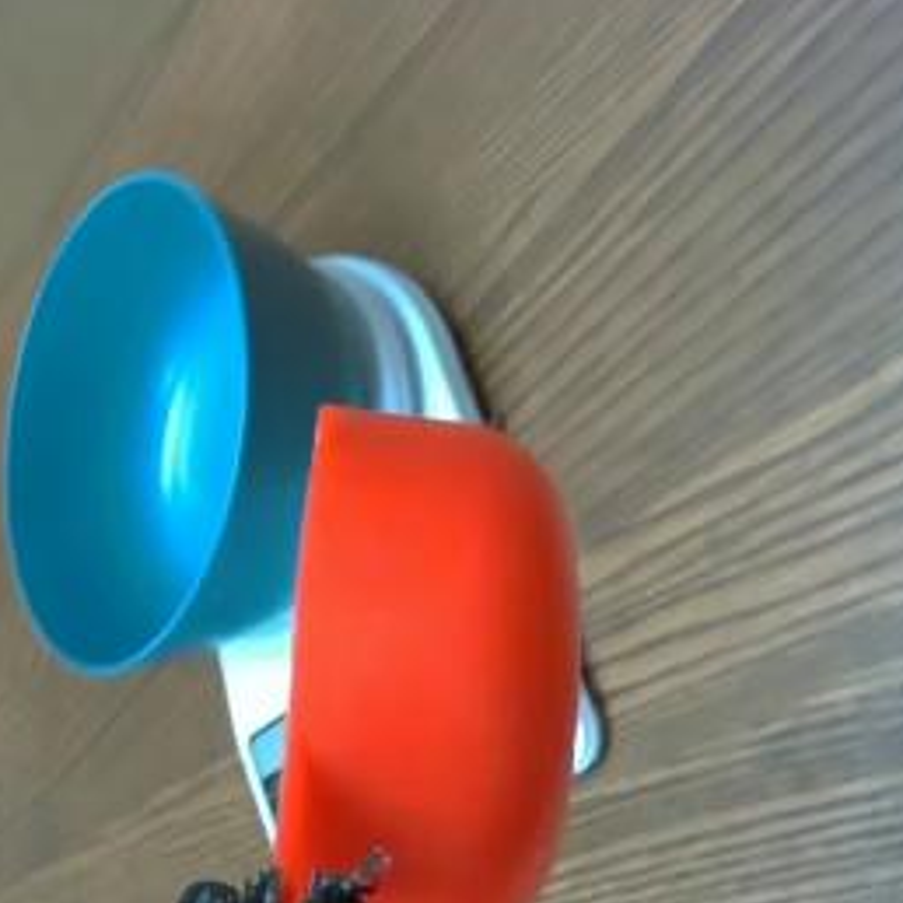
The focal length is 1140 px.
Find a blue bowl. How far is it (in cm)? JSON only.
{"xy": [190, 341], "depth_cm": 44.1}
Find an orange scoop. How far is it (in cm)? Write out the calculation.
Location: (439, 635)
Edge pixels: (294, 671), (576, 694)
Apparent span = √((576 - 294)² + (694 - 671)²) = 283 px
True span ≈ 2.8 cm
Depth = focal length · true span / apparent span = 1140 · 2.8 / 283 = 11.3 cm
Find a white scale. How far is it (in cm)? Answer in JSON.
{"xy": [425, 390], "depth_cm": 37.4}
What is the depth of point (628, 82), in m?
0.350
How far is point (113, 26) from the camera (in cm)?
57.9
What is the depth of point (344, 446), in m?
0.117
